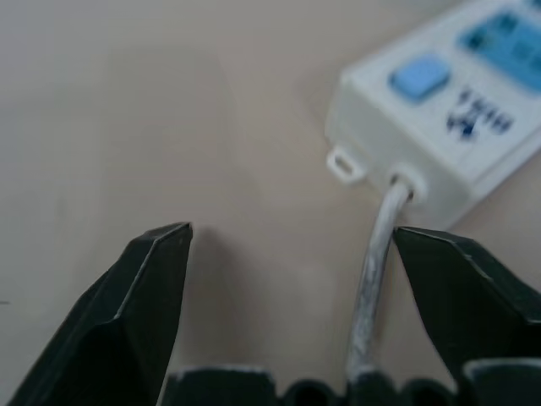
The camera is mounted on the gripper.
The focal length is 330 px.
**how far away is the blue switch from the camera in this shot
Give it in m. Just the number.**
0.111

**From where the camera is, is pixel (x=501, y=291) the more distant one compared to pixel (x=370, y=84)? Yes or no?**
no

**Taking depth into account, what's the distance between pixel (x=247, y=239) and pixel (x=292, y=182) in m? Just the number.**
0.028

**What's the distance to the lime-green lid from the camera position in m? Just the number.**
lime-green lid not found

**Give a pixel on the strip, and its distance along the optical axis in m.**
(x=448, y=110), 0.108 m

